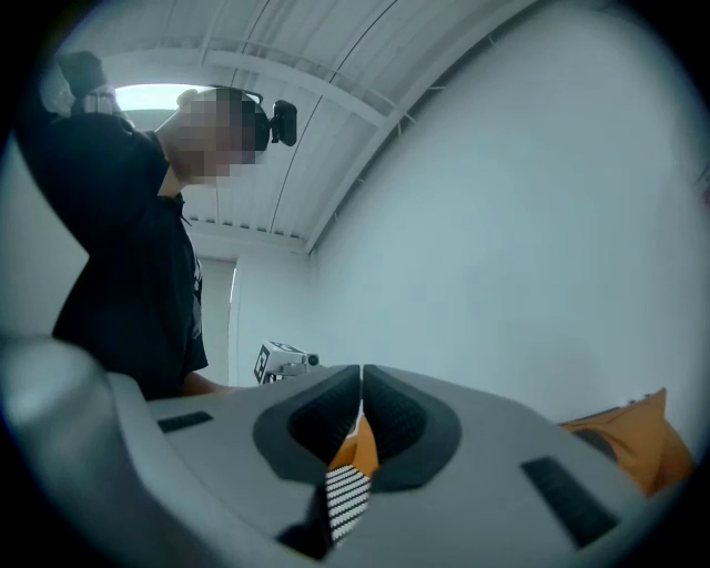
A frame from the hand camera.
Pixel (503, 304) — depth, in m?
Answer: 0.559 metres
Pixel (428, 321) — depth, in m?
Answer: 0.854 metres
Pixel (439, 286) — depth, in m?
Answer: 0.824 metres
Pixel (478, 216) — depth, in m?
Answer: 0.668 metres
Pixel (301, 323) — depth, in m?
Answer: 2.021 metres
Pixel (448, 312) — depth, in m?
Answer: 0.766 metres
